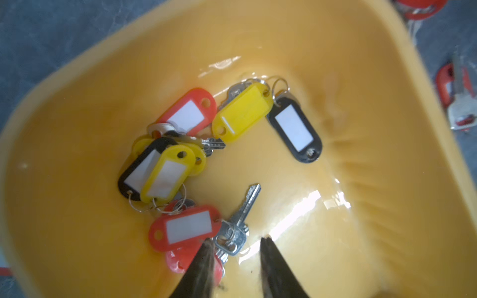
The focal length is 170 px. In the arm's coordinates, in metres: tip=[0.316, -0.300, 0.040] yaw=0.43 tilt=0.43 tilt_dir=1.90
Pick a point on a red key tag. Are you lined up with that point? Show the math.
Red key tag: at (191, 114)
Going straight down, the gripper lands at: (235, 223)
Gap right in the image ≈ -0.029 m
Gap up in the image ≈ 0.072 m
Image right, in the arm's axes = (cos(yaw), sin(yaw)) = (cos(0.43), sin(0.43)) = (0.909, 0.417)
Image up, in the arm's axes = (-sin(yaw), cos(yaw)) = (-0.417, 0.909)
Move = gap right × image right + gap up × image up = -0.029 × (0.909, 0.417) + 0.072 × (-0.417, 0.909) = (-0.056, 0.053) m
New position = tip + move = (0.316, -0.300) + (-0.056, 0.053) = (0.260, -0.247) m
Distance to move = √((-0.056)² + 0.053²) = 0.077 m
Lined up (within 0.02 m)? 0.077 ≥ 0.02, so no
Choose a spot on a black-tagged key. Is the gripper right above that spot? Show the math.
Black-tagged key: at (289, 121)
Going straight down, the gripper lands at: (235, 223)
Gap right in the image ≈ 0.038 m
Gap up in the image ≈ 0.067 m
Image right, in the arm's axes = (cos(yaw), sin(yaw)) = (cos(0.43), sin(0.43)) = (0.909, 0.417)
Image up, in the arm's axes = (-sin(yaw), cos(yaw)) = (-0.417, 0.909)
Move = gap right × image right + gap up × image up = 0.038 × (0.909, 0.417) + 0.067 × (-0.417, 0.909) = (0.007, 0.077) m
New position = tip + move = (0.316, -0.300) + (0.007, 0.077) = (0.323, -0.223) m
Distance to move = √(0.007² + 0.077²) = 0.077 m
Lined up (within 0.02 m)? 0.077 ≥ 0.02, so no
